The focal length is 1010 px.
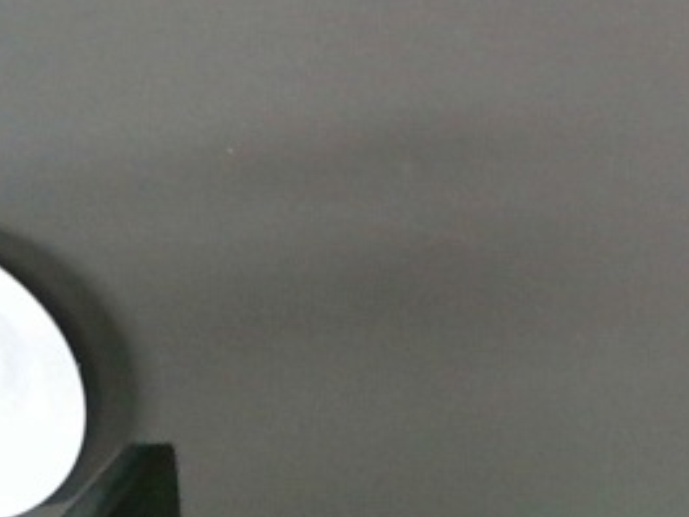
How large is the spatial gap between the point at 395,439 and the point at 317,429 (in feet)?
0.17

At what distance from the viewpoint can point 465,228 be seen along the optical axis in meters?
0.61

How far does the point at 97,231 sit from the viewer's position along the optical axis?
0.69 metres

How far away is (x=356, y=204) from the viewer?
2.056 feet

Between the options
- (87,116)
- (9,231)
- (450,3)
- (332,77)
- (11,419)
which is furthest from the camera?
(11,419)

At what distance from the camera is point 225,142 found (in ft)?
2.08

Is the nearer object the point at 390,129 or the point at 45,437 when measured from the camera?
the point at 390,129

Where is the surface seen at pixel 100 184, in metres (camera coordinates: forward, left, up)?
(0.670, 0.151, 0.049)

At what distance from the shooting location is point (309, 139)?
0.62m

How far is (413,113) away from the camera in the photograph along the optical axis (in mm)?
591

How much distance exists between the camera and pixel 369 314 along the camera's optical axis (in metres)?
0.66

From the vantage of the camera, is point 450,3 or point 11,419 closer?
point 450,3

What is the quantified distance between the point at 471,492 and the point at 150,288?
249 millimetres

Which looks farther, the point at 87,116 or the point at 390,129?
the point at 87,116

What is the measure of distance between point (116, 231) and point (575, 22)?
32.4 cm

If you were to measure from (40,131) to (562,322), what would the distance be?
1.136ft

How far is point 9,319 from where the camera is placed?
70.1 centimetres

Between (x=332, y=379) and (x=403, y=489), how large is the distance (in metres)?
0.09

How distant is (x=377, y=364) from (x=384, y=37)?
8.47 inches

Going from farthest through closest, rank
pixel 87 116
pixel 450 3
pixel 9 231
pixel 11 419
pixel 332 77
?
pixel 11 419, pixel 9 231, pixel 87 116, pixel 332 77, pixel 450 3

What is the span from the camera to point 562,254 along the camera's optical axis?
1.979 feet

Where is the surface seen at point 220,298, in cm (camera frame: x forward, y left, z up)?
(68.2, 7.7, -2.4)

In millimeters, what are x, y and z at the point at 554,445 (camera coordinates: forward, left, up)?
(660, -136, -120)
